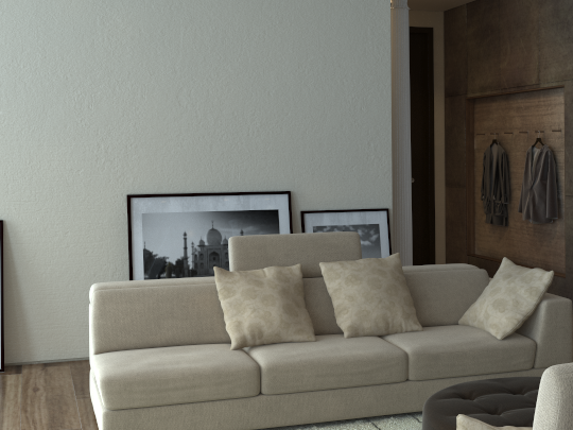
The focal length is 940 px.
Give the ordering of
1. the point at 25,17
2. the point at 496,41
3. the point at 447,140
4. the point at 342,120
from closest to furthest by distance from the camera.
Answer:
1. the point at 25,17
2. the point at 342,120
3. the point at 496,41
4. the point at 447,140

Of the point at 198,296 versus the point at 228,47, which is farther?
the point at 228,47

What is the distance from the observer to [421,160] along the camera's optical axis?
10520 millimetres

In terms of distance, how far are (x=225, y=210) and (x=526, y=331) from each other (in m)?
2.49

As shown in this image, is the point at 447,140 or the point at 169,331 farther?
the point at 447,140

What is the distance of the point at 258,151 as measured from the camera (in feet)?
22.8

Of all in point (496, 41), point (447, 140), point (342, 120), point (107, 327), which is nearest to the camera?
point (107, 327)

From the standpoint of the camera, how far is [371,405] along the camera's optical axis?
4.92 meters

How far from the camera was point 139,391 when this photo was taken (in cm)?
460

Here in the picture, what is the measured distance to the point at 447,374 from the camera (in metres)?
5.01

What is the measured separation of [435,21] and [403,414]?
630 centimetres

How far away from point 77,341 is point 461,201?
4.88 m

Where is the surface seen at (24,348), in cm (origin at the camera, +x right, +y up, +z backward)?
(-176, -90, -662)

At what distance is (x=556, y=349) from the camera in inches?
204

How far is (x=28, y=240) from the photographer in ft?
21.6

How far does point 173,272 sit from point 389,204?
5.69 feet

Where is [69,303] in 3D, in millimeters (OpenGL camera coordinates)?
(-1485, -601, -6669)

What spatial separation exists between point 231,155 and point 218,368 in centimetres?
249

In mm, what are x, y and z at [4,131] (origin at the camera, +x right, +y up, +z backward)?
(-1888, 569, -6488)

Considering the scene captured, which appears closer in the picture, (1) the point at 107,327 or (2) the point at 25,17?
(1) the point at 107,327

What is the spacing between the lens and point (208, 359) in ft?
15.8

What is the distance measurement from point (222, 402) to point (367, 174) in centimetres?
290

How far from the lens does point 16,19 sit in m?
6.46
